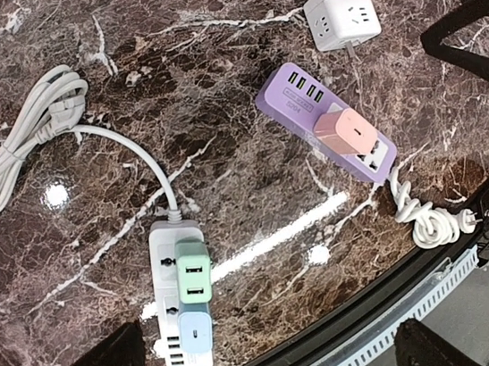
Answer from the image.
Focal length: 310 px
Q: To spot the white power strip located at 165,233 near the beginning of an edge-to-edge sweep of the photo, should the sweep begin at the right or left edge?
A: left
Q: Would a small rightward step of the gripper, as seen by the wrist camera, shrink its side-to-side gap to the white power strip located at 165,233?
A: no
